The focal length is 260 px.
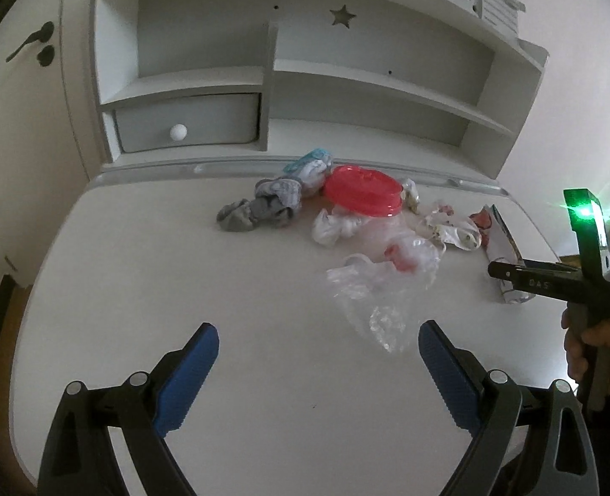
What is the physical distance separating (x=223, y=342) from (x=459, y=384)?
0.514ft

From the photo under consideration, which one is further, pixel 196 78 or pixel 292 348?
pixel 196 78

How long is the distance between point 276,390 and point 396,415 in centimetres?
8.9

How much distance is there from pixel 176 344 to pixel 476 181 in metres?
0.535

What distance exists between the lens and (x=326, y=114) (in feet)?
1.500

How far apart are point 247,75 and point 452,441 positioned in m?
0.483

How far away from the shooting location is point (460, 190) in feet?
1.233

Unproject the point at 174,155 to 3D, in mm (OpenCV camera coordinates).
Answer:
(-190, -134, 327)

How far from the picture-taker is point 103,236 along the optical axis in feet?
0.717

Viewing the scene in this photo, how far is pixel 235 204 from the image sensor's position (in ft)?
0.781

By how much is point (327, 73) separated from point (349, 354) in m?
0.331

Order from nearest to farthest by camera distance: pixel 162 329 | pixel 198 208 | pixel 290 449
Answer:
pixel 290 449 < pixel 162 329 < pixel 198 208

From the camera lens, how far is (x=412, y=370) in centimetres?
17.5

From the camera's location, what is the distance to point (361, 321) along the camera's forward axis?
0.200 metres

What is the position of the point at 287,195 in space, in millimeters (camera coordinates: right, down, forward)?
(-15, -46, 228)

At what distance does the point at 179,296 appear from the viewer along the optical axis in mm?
192

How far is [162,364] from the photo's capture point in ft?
0.235

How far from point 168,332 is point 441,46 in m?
0.623

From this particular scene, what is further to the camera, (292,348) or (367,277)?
(367,277)

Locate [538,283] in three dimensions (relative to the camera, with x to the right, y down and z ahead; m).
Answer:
(0.216, 0.032, 0.167)

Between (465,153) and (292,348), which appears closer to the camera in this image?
(292,348)

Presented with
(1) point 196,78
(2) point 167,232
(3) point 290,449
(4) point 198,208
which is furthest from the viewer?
(1) point 196,78

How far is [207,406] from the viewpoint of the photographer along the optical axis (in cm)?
14.1
